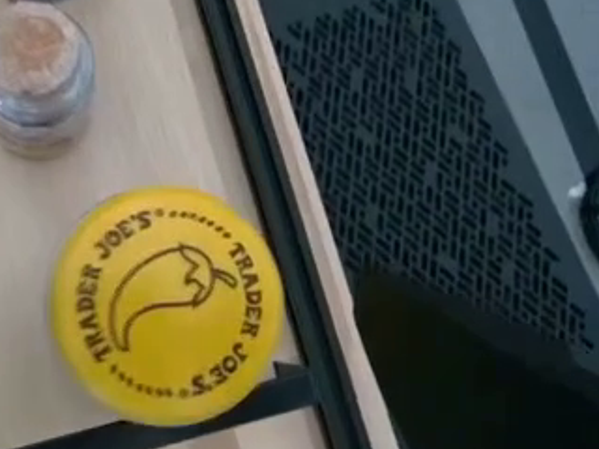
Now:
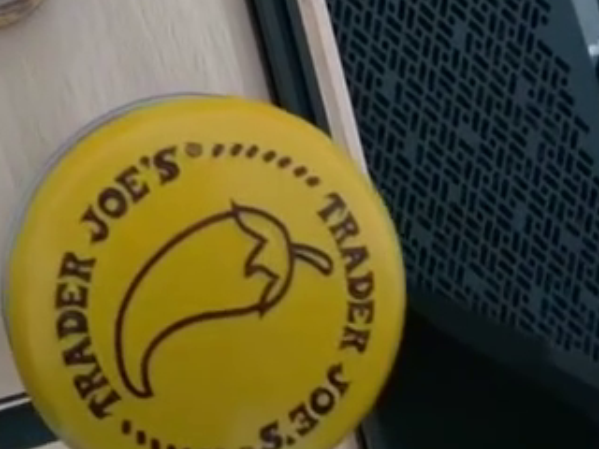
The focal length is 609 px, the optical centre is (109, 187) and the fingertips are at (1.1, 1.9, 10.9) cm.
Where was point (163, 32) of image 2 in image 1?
[166, 162]
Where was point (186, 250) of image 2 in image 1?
[152, 267]
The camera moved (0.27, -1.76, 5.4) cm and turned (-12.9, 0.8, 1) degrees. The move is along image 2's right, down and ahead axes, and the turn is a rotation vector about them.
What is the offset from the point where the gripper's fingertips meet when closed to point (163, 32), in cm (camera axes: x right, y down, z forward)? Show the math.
Match in image 1: (166, 162)
Lens distortion: small, but the parallax is too slight for a reliable depth
Estimated depth ~ 17.8 cm
Right of the camera = (x - centre x) * depth / focal length = (163 - 109) * 17.8 / 609 = 1.6 cm
Down from the camera = (y - centre y) * depth / focal length = (32 - 187) * 17.8 / 609 = -4.5 cm
Offset = (right, down, depth) - fingertips = (1.6, -4.5, 17.8) - (1.1, 1.9, 10.9) = (0.5, -6.4, 6.9) cm
Between the fingers? no
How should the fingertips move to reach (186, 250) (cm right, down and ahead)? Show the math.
Match in image 1: (152, 267)
Lens distortion: small
Without the rotation = (152, 267) rotated by (12.9, -0.8, -1) degrees = (143, 129)
Shift in y = 129 - 250 = -121 px
Pixels from centre = 129 - 187 = -58 px
Depth = (focal length * move down - pixels from centre * move ahead) / shift = (609 * (-1.76) - (-58) * 5.4) / (-121) = (-1071.84 - (-313.2)) / (-121) = -758.64 / (-121) = 6.3 cm
Right of the camera = (x - centre x) * depth / focal length = (186 - 109) * 6.3 / 609 = 0.8 cm
Down from the camera = (y - centre y) * depth / focal length = (250 - 187) * 6.3 / 609 = 0.7 cm
Offset = (right, down, depth) - fingertips = (0.8, 0.7, 6.3) - (1.1, 1.9, 10.9) = (-0.3, -1.2, -4.6) cm
Between the fingers? no
